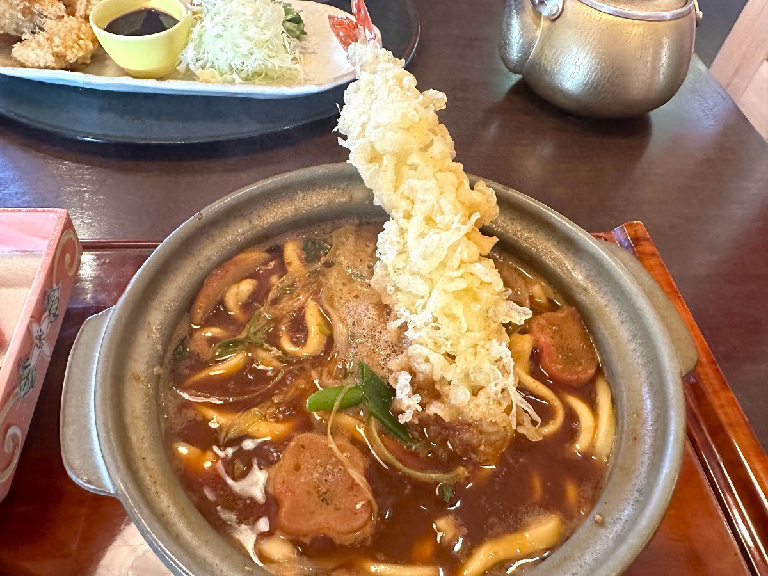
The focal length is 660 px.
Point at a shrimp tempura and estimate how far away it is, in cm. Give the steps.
Position in the image: (433, 257)
Edge pixels: (372, 42), (491, 457)
Size in the image = sqrt((491 - 372)^2 + (457 - 42)^2) = 432 px
True size ≈ 17.1 cm
Distance from the camera = focal length * true size / size in the image = 660 * 17.1 / 432 = 26.1 cm
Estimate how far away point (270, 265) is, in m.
0.291
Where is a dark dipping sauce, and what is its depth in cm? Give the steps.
Position in the image: (141, 23)
Edge pixels: (104, 27), (177, 20)
Size in the image = sqrt((177 - 104)^2 + (27 - 20)^2) = 73 px
True size ≈ 4.5 cm
Distance from the camera = focal length * true size / size in the image = 660 * 4.5 / 73 = 40.7 cm
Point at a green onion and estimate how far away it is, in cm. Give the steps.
Position in the image: (381, 402)
Edge pixels: (358, 362), (408, 445)
Size in the image = sqrt((408 - 358)^2 + (445 - 362)^2) = 97 px
True size ≈ 3.7 cm
Distance from the camera = focal length * true size / size in the image = 660 * 3.7 / 97 = 25.2 cm
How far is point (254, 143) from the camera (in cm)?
39.0
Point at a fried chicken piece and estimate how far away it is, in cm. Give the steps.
Position in the image: (57, 45)
Edge pixels: (11, 54), (95, 36)
Size in the image = sqrt((95 - 11)^2 + (54 - 36)^2) = 86 px
True size ≈ 5.1 cm
Distance from the camera = focal length * true size / size in the image = 660 * 5.1 / 86 = 39.1 cm
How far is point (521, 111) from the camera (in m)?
0.432
